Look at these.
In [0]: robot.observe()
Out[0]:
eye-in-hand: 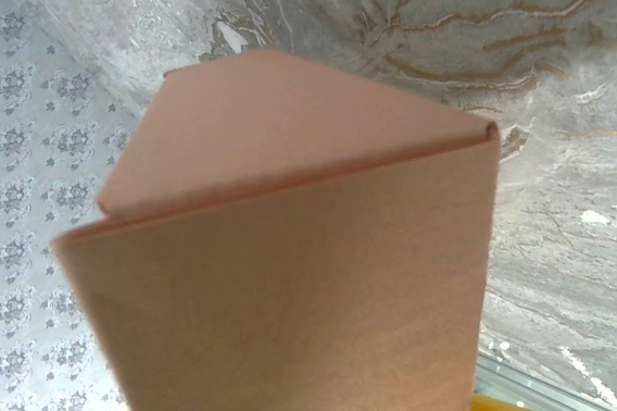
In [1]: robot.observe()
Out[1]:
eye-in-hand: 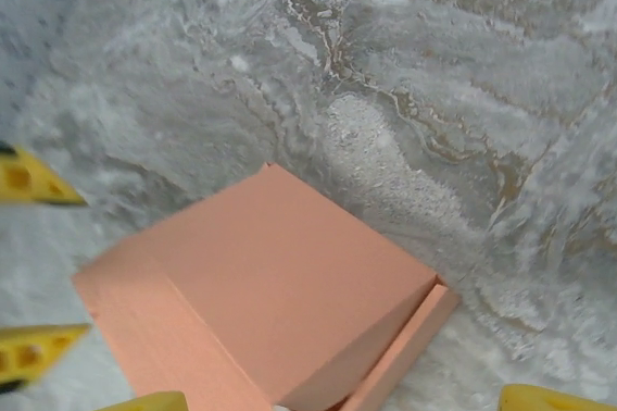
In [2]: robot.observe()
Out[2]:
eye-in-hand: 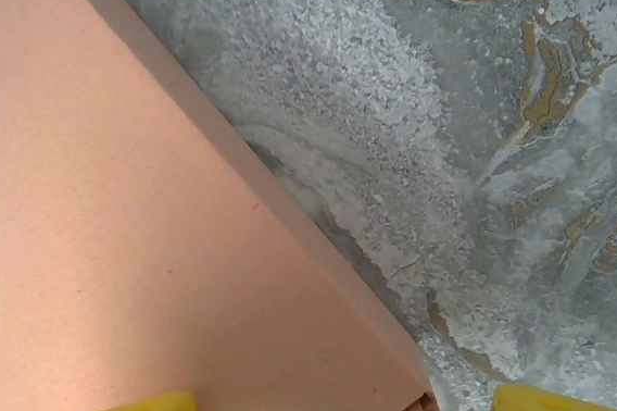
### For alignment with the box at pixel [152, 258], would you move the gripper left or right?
Left.

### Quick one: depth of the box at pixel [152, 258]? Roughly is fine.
9 cm.

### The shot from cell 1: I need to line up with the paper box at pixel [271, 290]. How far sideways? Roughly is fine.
3 cm to the left.

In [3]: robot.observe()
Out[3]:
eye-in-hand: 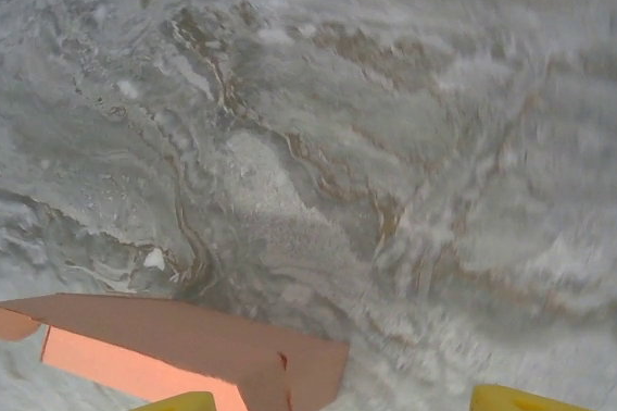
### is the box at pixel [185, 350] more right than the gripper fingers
No.

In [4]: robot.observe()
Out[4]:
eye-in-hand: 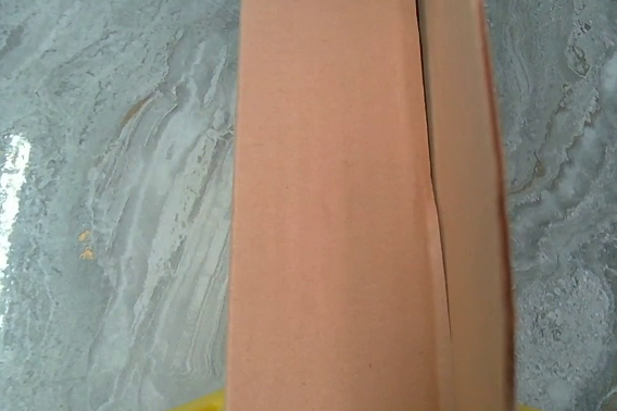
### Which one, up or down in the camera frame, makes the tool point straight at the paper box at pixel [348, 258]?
Up.

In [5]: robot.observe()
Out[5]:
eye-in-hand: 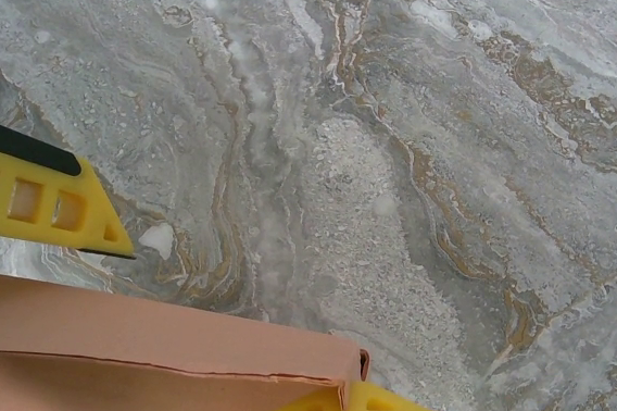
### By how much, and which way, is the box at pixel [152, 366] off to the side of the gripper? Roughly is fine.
4 cm to the left.

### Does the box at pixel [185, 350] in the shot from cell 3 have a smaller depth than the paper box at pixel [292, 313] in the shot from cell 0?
No.

